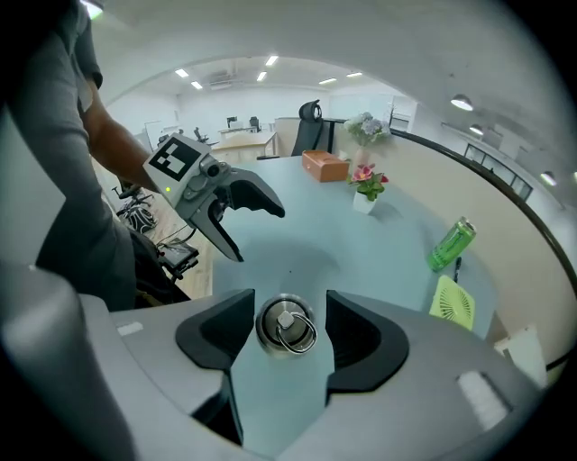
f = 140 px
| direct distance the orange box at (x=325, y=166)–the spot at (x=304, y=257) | 42.5 cm |
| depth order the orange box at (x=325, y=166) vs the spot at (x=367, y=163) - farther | The spot at (x=367, y=163) |
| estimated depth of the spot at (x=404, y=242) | 33.5 cm |
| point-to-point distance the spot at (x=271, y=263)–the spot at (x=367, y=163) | 80.7 cm |
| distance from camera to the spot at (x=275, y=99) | 404.6 cm |
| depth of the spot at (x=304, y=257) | 30.9 cm |
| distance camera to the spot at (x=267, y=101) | 407.1 cm |
